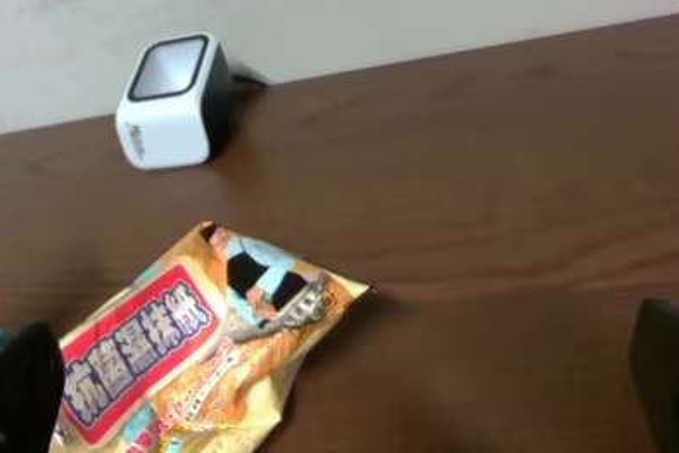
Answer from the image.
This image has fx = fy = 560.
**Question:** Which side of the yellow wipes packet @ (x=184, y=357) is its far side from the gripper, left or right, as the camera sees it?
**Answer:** Left.

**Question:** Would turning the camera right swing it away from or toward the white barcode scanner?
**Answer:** Away from.

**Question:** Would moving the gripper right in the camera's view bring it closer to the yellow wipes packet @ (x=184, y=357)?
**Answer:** No.

